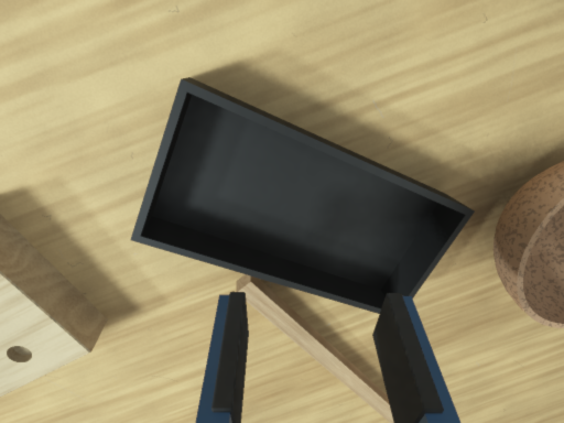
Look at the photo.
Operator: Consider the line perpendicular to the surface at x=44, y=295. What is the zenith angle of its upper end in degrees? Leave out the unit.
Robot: 90
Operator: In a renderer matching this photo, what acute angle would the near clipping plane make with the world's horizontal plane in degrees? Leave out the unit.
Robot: 25
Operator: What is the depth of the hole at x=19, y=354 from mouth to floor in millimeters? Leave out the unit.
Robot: 4
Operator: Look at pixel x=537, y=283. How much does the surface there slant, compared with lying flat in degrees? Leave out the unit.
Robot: 55
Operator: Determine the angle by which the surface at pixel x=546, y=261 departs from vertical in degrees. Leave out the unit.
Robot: 47
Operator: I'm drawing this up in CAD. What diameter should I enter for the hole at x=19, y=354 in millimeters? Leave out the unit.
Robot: 10
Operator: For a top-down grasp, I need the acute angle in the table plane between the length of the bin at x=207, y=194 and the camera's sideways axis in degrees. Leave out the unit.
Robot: 25
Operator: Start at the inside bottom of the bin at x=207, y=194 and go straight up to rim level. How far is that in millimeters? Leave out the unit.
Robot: 19
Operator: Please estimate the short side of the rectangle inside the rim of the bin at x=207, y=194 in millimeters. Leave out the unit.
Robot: 60
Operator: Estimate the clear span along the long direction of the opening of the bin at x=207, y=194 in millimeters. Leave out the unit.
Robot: 128
